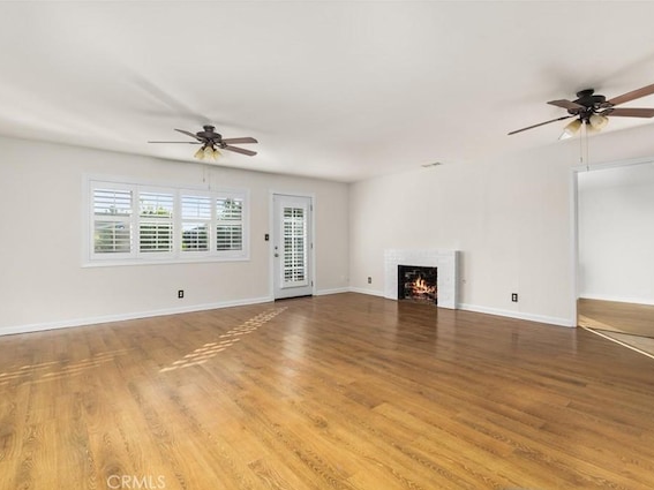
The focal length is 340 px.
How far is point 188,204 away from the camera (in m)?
5.88

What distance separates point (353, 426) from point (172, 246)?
4.62 meters

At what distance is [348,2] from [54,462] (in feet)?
9.97

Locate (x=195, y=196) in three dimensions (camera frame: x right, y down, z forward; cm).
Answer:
(-227, -84, 595)

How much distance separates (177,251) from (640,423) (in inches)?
233

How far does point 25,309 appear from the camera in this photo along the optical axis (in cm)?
462

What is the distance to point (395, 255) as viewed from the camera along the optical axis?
22.5 ft

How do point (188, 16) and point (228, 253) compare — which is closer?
point (188, 16)

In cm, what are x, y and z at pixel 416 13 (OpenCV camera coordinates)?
(55, -140, 204)

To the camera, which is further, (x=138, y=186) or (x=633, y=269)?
(x=633, y=269)

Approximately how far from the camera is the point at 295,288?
7185 mm

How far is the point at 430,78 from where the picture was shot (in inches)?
112

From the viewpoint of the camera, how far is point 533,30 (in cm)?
219

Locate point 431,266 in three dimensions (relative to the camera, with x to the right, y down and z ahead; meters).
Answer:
(1.95, 0.41, 6.22)

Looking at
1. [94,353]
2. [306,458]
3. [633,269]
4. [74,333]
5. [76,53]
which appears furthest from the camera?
[633,269]

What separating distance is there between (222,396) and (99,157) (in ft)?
14.2

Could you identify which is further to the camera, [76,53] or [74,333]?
[74,333]

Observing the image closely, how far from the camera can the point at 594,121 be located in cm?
314

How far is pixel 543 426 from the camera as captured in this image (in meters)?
2.13

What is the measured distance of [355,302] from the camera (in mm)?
6542

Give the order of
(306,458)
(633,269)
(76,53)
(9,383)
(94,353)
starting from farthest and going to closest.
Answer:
1. (633,269)
2. (94,353)
3. (9,383)
4. (76,53)
5. (306,458)

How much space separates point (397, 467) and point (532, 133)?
4.24 metres

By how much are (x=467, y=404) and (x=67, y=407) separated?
2.89 meters
